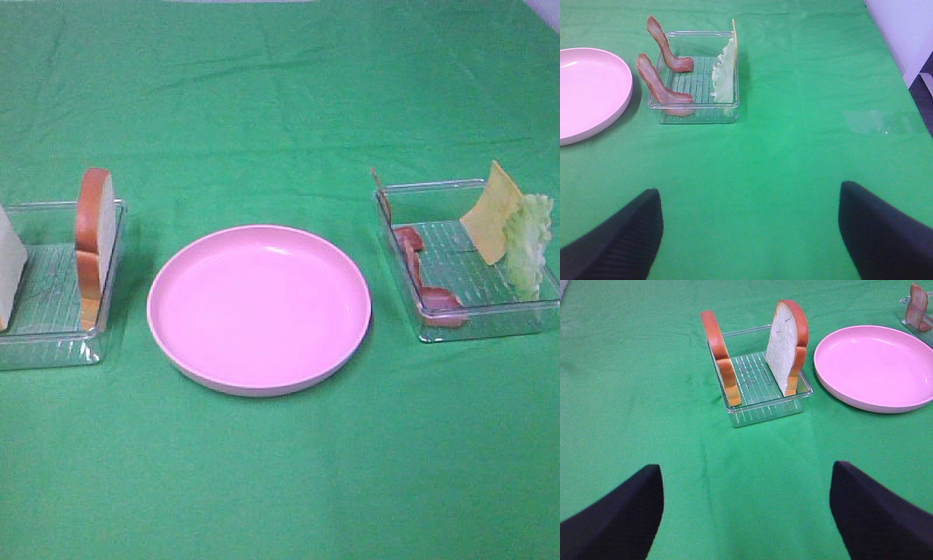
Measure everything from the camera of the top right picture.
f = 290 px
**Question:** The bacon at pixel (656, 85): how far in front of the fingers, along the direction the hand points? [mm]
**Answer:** Around 338 millimeters forward.

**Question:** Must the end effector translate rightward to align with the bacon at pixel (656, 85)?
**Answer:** No

